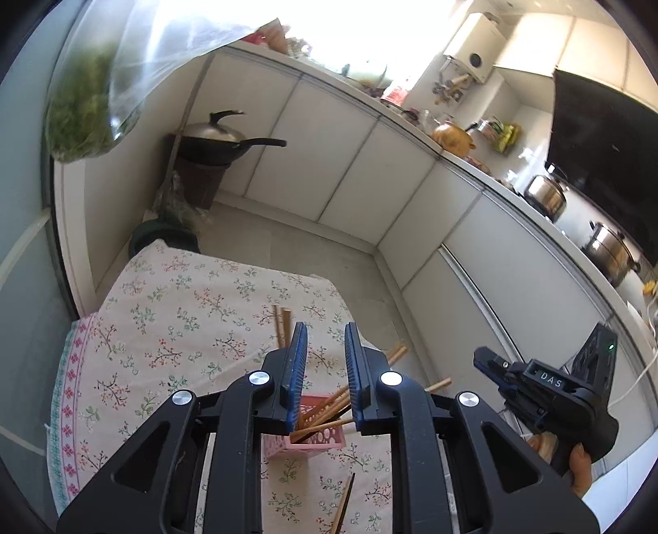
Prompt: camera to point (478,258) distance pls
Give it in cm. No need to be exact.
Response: Looks like 86cm.

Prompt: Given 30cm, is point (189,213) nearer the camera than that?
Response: no

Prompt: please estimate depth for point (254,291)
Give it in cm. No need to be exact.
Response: Roughly 50cm.

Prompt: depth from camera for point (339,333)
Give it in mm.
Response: Roughly 534mm from the viewpoint.

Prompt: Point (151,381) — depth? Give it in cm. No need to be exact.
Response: Around 27cm.

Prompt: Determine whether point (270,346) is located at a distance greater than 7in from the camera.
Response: yes

